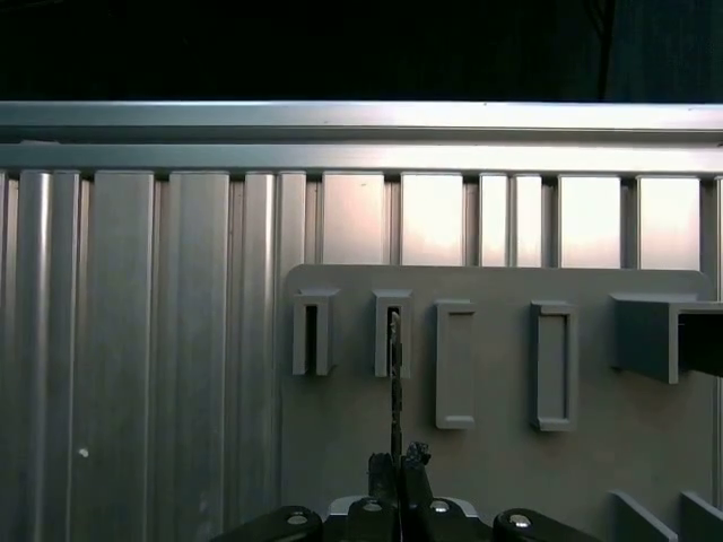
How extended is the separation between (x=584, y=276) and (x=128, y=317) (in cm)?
22.7

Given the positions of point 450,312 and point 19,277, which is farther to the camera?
point 19,277

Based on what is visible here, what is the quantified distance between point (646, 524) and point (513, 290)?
0.113 metres

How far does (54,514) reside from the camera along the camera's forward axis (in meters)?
0.226

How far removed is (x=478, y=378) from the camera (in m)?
0.216

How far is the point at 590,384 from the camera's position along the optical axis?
0.215m

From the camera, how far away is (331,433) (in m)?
0.218

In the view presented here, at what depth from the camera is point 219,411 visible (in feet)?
0.735

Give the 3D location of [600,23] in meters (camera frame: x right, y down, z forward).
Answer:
(0.505, -0.534, 0.930)

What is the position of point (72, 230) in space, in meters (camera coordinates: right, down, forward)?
(-0.147, -0.024, 0.227)

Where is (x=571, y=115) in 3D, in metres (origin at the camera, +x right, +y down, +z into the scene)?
(0.105, -0.080, 0.221)

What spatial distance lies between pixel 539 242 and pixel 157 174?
19.6 cm

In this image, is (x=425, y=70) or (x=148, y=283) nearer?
(x=148, y=283)

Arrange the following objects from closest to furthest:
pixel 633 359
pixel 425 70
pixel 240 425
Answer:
pixel 633 359 < pixel 240 425 < pixel 425 70

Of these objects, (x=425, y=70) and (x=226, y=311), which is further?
(x=425, y=70)

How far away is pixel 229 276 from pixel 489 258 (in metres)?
0.130

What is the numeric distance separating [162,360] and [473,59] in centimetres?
104.8

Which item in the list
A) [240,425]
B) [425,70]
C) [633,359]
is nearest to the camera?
[633,359]

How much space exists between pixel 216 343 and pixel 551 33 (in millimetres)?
1139

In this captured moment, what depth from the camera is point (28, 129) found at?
228 millimetres

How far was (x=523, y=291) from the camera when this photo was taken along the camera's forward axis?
0.216 m

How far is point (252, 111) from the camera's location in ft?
0.736

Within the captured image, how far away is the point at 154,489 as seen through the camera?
225mm
